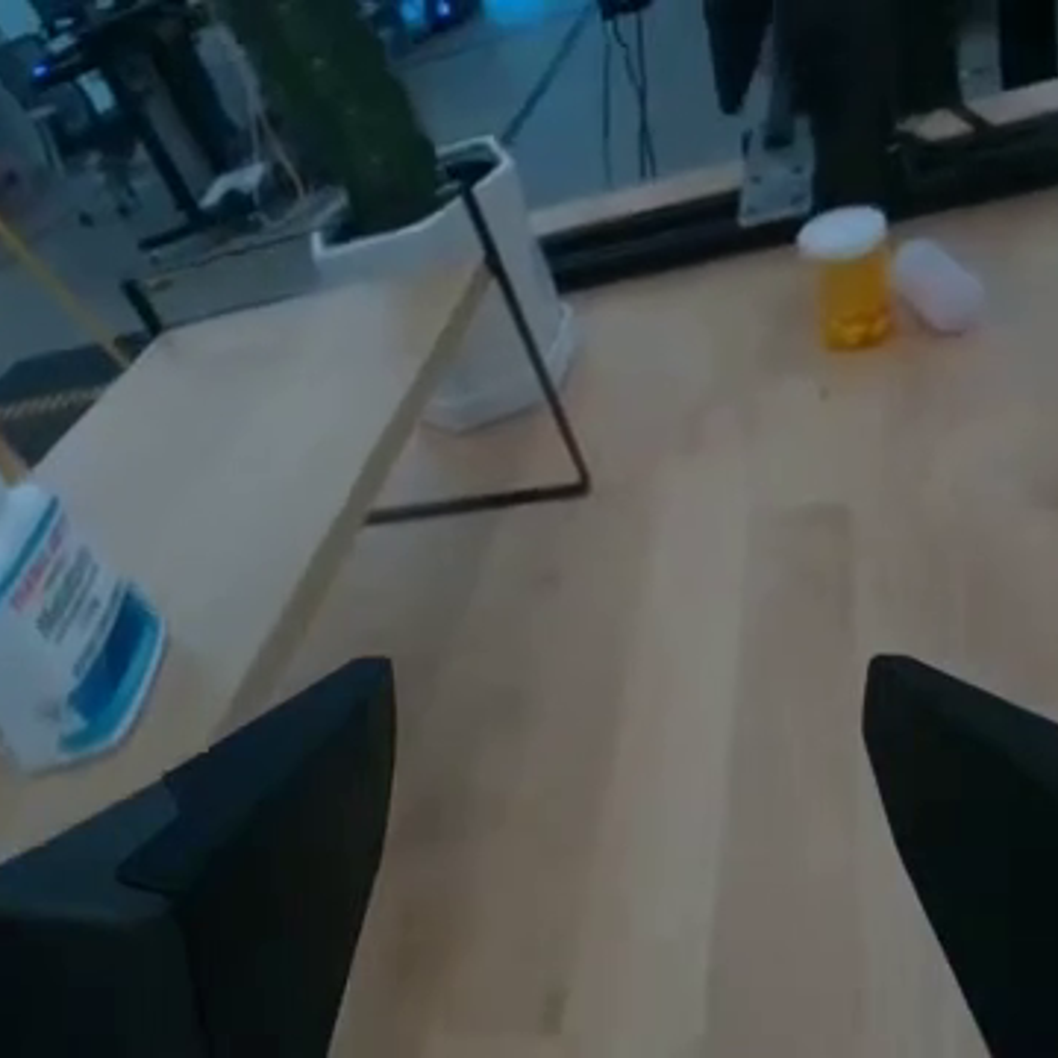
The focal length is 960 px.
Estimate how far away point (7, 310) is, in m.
4.34
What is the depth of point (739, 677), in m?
0.40
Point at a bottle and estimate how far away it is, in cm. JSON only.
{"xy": [4, 615], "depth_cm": 22.6}
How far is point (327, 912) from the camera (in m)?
0.08
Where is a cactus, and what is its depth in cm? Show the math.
Position in the image: (351, 101)
Edges: (288, 126), (390, 68)
Apparent size = √((390 - 288)² + (126 - 68)²) = 117 px
Real size ≈ 6.6 cm
Distance from the camera = focal length × real size / apparent size = 960 × 6.6 / 117 = 54.2 cm
